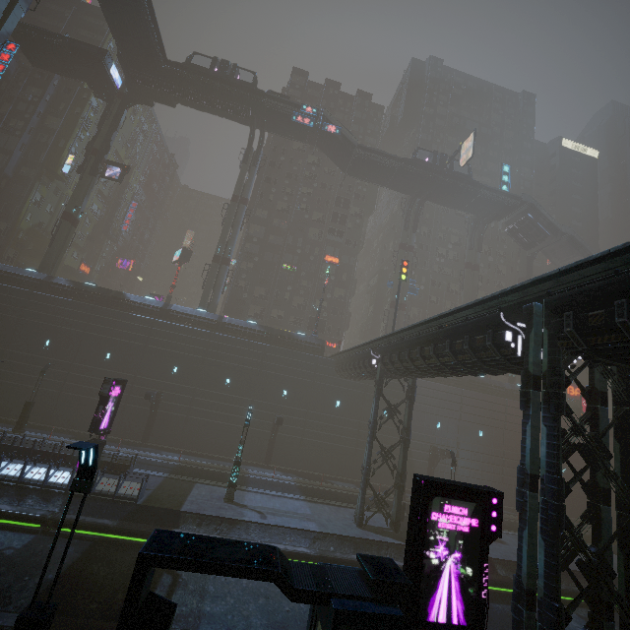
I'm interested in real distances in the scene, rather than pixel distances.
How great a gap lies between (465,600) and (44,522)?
18.2 meters

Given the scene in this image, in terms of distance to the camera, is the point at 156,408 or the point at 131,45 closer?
the point at 156,408

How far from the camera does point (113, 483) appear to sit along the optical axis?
58.2ft

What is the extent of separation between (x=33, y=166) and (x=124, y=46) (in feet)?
74.7

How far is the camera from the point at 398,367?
20.5 meters

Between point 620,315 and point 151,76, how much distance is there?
5116cm

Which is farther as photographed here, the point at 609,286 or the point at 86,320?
the point at 86,320

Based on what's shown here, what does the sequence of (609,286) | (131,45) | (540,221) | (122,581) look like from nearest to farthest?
(609,286)
(122,581)
(131,45)
(540,221)

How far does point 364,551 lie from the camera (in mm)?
18469

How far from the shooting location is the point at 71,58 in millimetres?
38906

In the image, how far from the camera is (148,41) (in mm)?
35000

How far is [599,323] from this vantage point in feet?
26.7

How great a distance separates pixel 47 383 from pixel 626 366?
134 feet

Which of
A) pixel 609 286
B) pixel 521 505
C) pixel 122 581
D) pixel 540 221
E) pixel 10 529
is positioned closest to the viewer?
pixel 609 286

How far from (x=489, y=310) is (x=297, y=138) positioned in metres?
40.9

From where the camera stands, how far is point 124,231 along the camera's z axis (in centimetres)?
7181

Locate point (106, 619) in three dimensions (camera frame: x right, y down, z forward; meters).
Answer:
(-7.05, 10.32, 10.67)

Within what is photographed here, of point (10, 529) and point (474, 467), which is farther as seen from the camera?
point (474, 467)

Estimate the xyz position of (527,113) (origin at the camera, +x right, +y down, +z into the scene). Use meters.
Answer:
(42.95, -40.76, 63.78)

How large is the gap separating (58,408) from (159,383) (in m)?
9.17

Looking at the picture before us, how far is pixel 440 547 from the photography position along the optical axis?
773cm

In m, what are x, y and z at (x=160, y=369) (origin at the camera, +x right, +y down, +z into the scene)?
(-15.86, 5.63, 32.44)

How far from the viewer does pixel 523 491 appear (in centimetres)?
953
